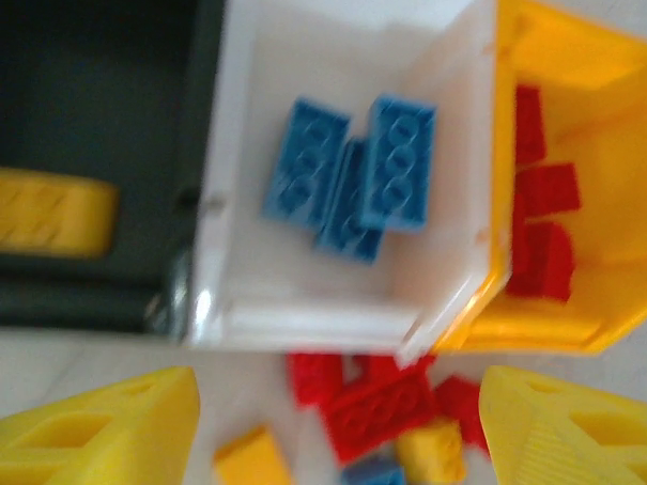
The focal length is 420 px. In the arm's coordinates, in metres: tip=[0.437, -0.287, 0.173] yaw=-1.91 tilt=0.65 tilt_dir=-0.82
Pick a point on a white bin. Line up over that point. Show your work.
White bin: at (309, 319)
Spot straight below the gripper: (263, 331)
Gap right in the image ≈ 0.021 m
Gap up in the image ≈ 0.004 m
Image right, in the arm's axes = (cos(yaw), sin(yaw)) = (cos(-1.91), sin(-1.91)) = (-0.333, -0.943)
Image up, in the arm's axes = (-sin(yaw), cos(yaw)) = (0.943, -0.333)
Move = gap right * image right + gap up * image up = 0.021 * (-0.333, -0.943) + 0.004 * (0.943, -0.333) = (-0.003, -0.021) m
Target = tip + move = (0.437, -0.287) + (-0.003, -0.021) = (0.434, -0.308) m
Length of the move = sqrt((-0.003)^2 + (-0.021)^2) = 0.021 m
Lined up already (within 0.02 m)? 0.021 >= 0.02, so no
